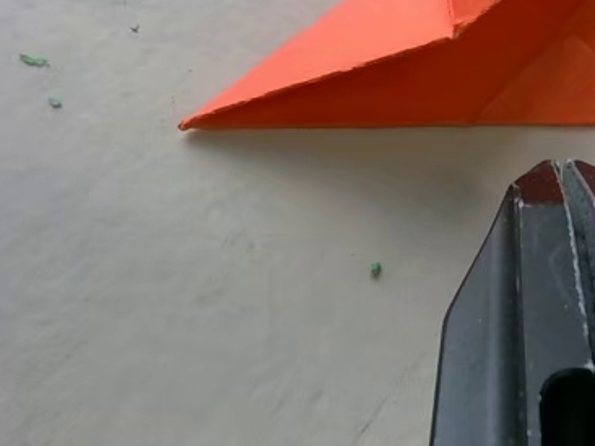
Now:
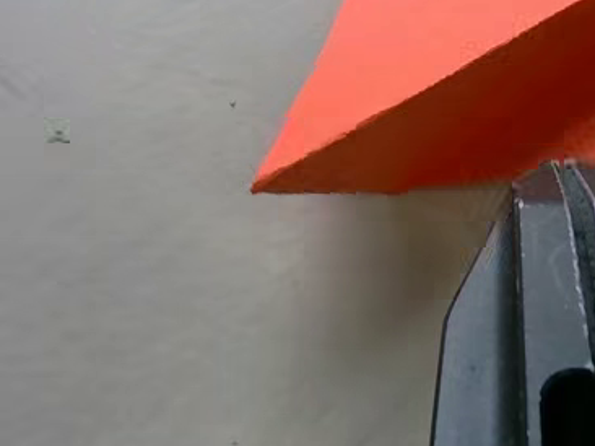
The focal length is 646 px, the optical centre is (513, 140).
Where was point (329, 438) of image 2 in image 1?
out of view
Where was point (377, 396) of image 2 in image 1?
[383, 387]
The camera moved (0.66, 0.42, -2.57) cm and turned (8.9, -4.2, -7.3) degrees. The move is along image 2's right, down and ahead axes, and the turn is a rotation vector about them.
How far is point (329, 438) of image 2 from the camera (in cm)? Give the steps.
Same point in image 1: out of view, so can't triangulate
Depth by eye ≈ 12.1 cm
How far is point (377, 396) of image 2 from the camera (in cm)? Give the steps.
Same point in image 1: (383, 387)
Lens distortion: small
Without the rotation = (383, 387) rotated by (-8.9, 4.2, 7.3) degrees = (385, 488)
Shift in y = 488 − 396 = 92 px
Pixels from centre = 488 − 140 = 348 px
Depth = (focal length × move down − pixels from centre × move ahead) ÷ shift = (646 × 0.42 − 348 × (-2.57)) ÷ 92 = (271.32 − (-894.36)) ÷ 92 = 1165.68 ÷ 92 = 12.7 cm
